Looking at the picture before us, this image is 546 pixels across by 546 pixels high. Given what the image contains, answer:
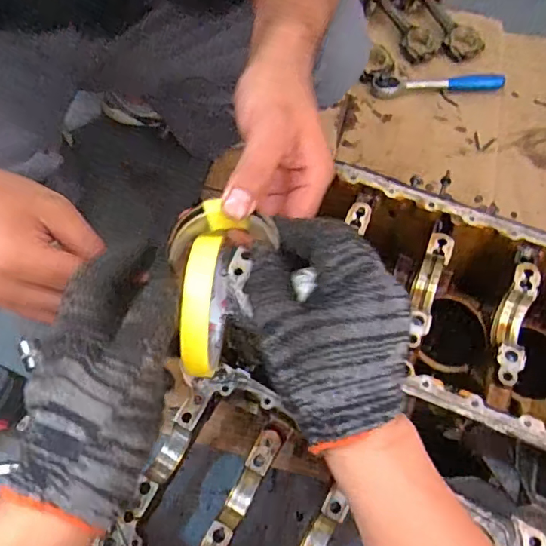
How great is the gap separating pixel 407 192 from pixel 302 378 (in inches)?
14.84

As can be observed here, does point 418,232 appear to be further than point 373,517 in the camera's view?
Yes

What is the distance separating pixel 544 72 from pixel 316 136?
2.871 feet

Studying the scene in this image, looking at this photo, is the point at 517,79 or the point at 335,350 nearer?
the point at 335,350

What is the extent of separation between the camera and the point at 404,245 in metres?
0.60

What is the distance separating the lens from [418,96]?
3.082ft

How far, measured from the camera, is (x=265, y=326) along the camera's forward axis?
28.2 centimetres

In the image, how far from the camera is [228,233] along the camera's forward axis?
0.32m

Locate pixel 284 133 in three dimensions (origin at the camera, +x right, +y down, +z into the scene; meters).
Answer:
(0.007, -0.084, 0.305)

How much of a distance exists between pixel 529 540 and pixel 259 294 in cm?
44.0

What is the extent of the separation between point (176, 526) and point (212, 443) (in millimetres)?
103

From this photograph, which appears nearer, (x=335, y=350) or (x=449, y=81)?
(x=335, y=350)

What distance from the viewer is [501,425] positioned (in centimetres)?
46.1

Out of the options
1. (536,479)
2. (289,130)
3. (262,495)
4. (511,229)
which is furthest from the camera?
(262,495)

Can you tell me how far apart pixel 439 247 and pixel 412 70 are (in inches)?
22.62

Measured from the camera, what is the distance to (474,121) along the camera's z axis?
91.9 cm

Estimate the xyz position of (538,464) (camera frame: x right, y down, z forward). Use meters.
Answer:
(0.261, 0.188, 0.499)

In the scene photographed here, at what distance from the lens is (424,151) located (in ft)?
2.89

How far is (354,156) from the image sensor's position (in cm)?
89.1

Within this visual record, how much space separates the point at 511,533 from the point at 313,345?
0.41m

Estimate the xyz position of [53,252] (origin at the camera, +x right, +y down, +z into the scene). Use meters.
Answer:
(-0.136, -0.013, 0.315)

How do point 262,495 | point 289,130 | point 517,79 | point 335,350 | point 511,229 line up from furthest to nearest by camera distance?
point 517,79 > point 262,495 > point 511,229 > point 289,130 > point 335,350

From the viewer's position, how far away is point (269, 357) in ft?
0.92
